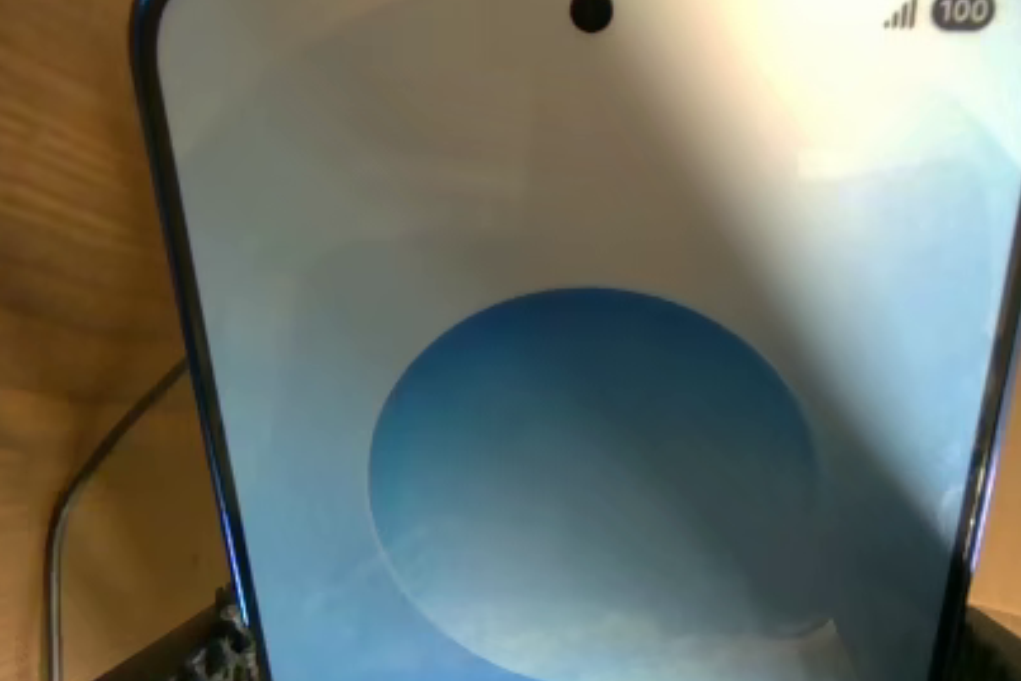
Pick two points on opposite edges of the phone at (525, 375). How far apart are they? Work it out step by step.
Real size: about 7.7 cm
Endpoints: (193, 375), (1007, 375)
Size in pixels = 1007 - 193 = 814 px
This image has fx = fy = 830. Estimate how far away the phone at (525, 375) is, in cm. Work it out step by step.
Depth = focal length * real size / size in pixels = 830 * 7.7 / 814 = 7.9 cm
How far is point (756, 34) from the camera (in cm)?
6.6
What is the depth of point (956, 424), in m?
0.077
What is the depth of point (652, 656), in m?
0.089
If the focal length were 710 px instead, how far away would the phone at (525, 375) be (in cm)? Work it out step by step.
Depth = focal length * real size / size in pixels = 710 * 7.7 / 814 = 6.7 cm
